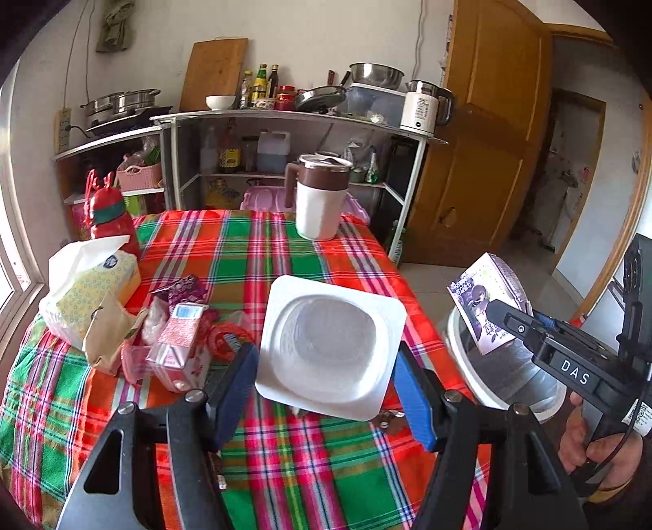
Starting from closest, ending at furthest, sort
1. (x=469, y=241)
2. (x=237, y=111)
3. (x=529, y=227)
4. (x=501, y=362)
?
1. (x=501, y=362)
2. (x=237, y=111)
3. (x=469, y=241)
4. (x=529, y=227)

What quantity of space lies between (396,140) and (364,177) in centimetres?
30.2

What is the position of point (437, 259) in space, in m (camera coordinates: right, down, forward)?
(0.677, -0.123, 1.368)

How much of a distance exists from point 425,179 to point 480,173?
34.6 centimetres

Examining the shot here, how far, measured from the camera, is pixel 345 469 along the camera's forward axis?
0.156 meters

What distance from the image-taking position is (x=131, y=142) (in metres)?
0.744

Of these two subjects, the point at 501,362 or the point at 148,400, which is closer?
the point at 148,400

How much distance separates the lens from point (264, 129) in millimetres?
1050

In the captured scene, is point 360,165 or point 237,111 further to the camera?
point 360,165

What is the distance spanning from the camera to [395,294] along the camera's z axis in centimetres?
33.4

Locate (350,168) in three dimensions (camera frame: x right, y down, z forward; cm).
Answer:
(4.4, -17.7, 36.9)

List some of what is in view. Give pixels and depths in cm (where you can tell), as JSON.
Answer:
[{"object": "red bottle", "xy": [109, 215]}, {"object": "white plastic cup", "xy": [332, 347], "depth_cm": 12.4}, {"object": "tissue pack", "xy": [85, 294]}, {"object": "plaid table", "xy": [244, 261], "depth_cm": 35.1}, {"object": "brown-and-white jug", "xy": [320, 195], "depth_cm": 36.9}, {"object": "brown paper bag", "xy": [108, 334]}]

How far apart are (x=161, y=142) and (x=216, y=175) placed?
0.403 meters

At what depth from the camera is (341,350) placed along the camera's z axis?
124 millimetres

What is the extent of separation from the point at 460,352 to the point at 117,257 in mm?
437

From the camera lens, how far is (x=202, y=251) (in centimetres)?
35.4

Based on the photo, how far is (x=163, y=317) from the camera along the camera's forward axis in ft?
0.720

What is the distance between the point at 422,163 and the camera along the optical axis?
3.487ft
